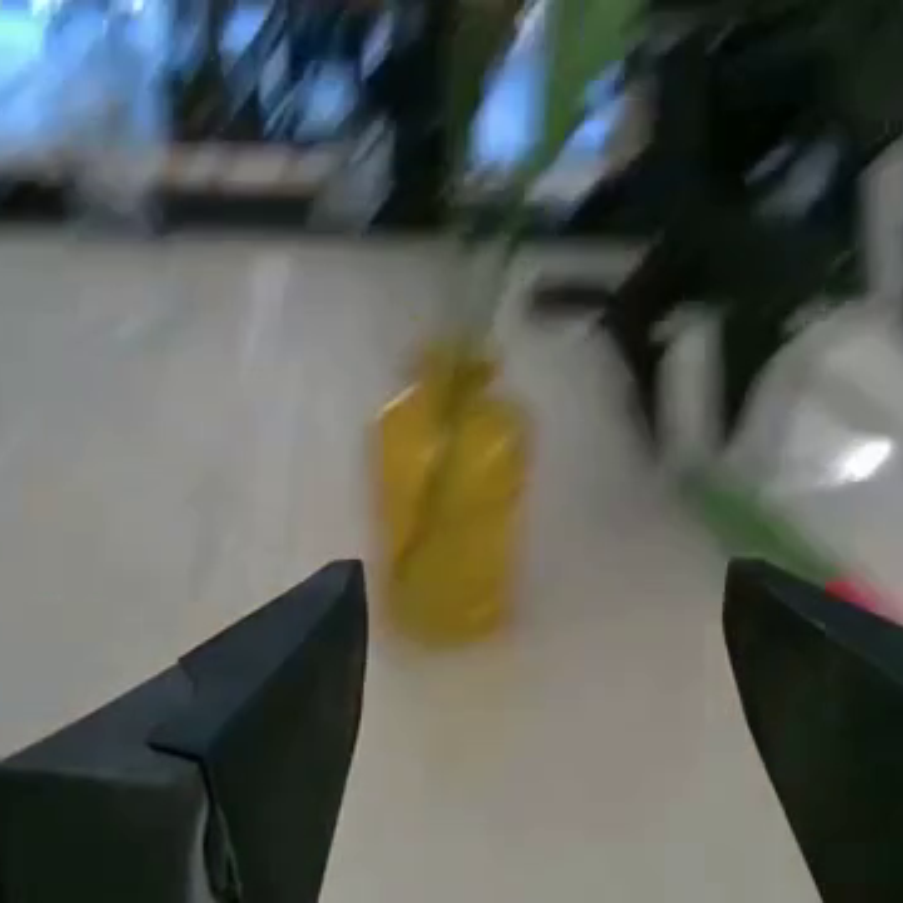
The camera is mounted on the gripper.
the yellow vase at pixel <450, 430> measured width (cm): 6
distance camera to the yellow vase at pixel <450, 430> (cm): 31
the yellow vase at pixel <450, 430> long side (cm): 13
